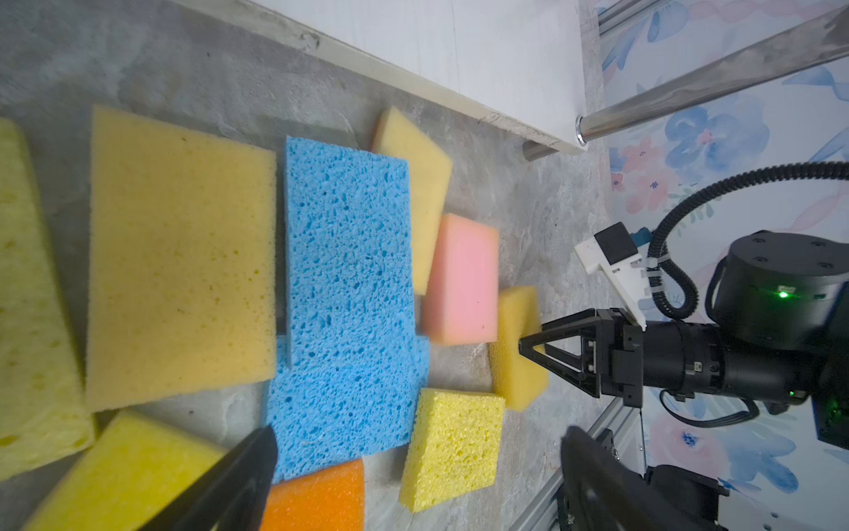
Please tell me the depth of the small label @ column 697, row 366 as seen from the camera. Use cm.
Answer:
24.7
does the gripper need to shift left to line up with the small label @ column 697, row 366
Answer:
no
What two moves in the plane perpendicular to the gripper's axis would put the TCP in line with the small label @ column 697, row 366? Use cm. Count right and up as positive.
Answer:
[23.5, -8.8]
